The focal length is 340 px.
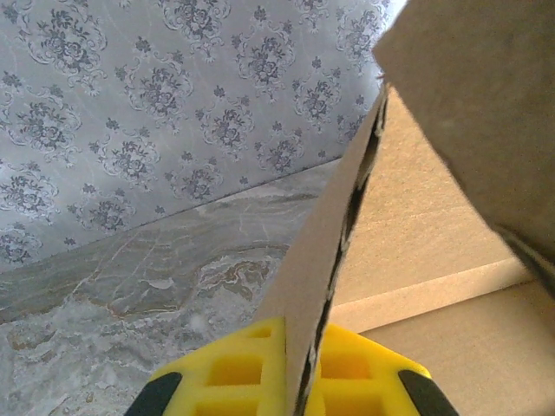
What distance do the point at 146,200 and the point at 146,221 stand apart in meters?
0.03

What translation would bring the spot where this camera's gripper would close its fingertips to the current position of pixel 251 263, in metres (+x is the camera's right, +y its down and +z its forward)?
(-0.035, 0.026, 0.292)

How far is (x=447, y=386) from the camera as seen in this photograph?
0.23 metres

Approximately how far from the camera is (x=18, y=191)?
1.181ft

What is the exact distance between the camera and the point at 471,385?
23.6 cm

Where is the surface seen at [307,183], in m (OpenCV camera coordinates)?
(0.035, -0.034, 0.463)

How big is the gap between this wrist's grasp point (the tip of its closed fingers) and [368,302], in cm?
11.3

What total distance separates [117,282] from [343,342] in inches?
14.94

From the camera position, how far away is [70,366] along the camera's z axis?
0.33m

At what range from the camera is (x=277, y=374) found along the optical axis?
6.2cm

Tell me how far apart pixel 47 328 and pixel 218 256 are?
0.19m

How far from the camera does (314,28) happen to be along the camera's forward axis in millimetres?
360

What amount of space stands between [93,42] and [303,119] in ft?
0.78

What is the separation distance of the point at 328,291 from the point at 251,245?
1.131ft

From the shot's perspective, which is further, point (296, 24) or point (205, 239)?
point (205, 239)

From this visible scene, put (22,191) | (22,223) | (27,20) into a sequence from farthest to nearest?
(22,223) > (22,191) > (27,20)

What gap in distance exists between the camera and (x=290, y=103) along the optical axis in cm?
41.0

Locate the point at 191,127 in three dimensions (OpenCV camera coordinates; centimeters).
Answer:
(-10.2, -9.1, 38.4)

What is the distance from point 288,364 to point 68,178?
390 millimetres

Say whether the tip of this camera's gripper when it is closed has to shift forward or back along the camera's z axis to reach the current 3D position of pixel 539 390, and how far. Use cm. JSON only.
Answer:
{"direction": "forward", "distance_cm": 14.6}

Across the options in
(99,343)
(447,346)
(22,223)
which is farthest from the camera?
(22,223)

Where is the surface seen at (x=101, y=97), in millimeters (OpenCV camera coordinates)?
(-176, -108, 329)

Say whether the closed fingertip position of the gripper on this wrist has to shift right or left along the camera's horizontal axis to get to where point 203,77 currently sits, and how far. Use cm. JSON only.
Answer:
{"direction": "left", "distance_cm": 8.3}

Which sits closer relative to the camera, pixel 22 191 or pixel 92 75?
pixel 92 75

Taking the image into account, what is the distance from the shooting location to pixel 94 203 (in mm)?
402

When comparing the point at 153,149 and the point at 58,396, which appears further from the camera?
the point at 153,149

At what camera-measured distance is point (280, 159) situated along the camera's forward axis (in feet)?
1.51
